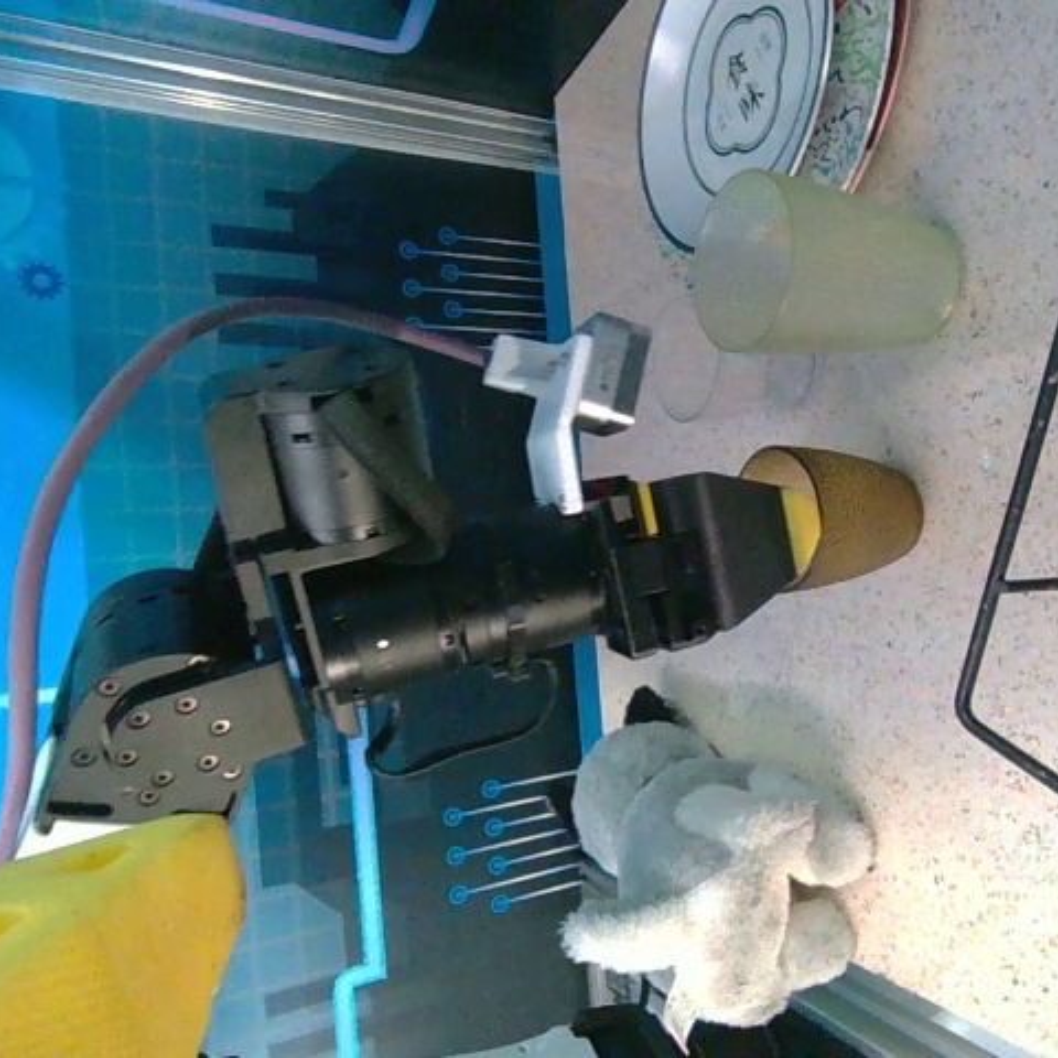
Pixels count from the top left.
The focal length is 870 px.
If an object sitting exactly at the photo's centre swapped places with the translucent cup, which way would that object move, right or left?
right
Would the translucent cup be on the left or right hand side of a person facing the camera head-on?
left
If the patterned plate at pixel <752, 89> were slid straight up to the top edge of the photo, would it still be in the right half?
yes
